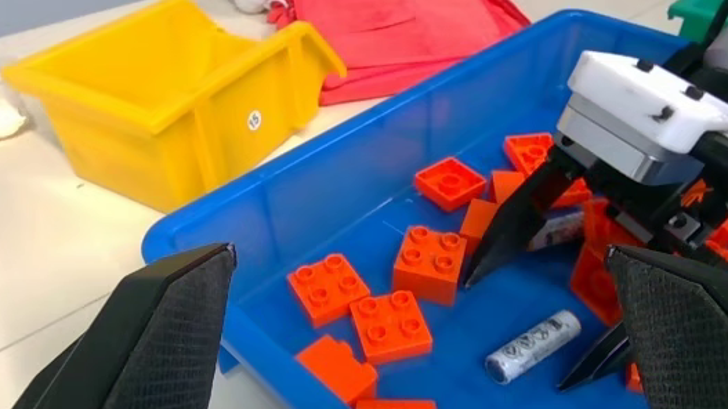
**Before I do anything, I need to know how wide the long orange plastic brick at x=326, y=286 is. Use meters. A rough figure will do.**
0.03 m

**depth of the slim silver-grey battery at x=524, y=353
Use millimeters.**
227 mm

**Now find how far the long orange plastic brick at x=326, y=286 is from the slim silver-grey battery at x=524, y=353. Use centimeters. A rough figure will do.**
9 cm

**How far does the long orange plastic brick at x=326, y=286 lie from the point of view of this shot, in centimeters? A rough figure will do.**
25 cm

